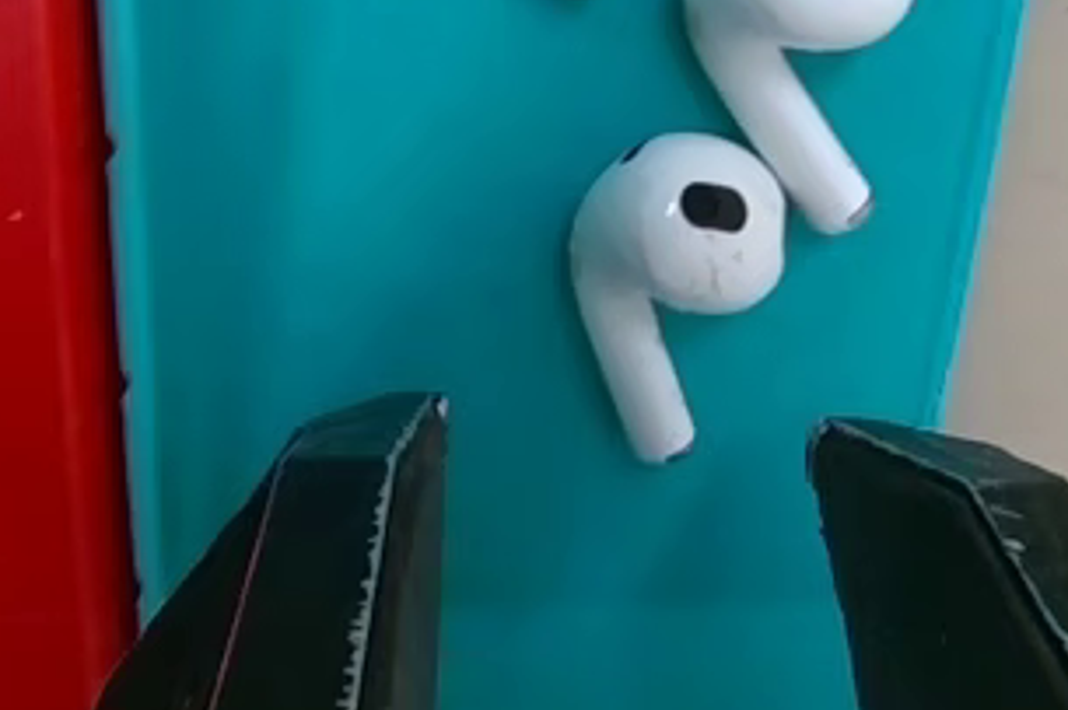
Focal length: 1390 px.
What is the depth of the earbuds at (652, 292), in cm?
11.5
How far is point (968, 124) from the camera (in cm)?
11.4
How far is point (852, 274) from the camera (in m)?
0.12
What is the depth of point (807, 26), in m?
0.10
